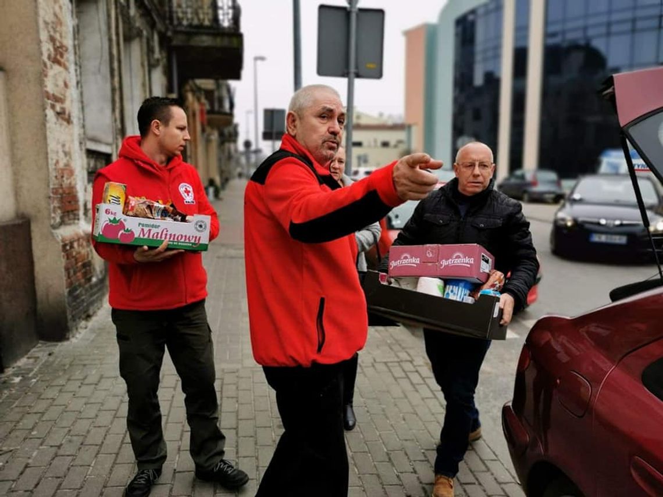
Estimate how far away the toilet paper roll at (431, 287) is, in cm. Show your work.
Edge pixels: (417, 284), (444, 288)
Actual span ≈ 13.3 cm
Span in pixels = √((444 − 417)² + (288 − 284)²) = 27 px
Focal length ≈ 570 px
Depth = focal length × actual span ÷ span in pixels = 570 × 13.3 ÷ 27 = 280.8 cm
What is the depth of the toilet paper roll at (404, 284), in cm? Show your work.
Edge pixels: (391, 279), (417, 284)
Actual span ≈ 13.6 cm
Span in pixels = √((417 − 391)² + (284 − 279)²) = 26 px
Depth = focal length × actual span ÷ span in pixels = 570 × 13.6 ÷ 26 = 298.2 cm
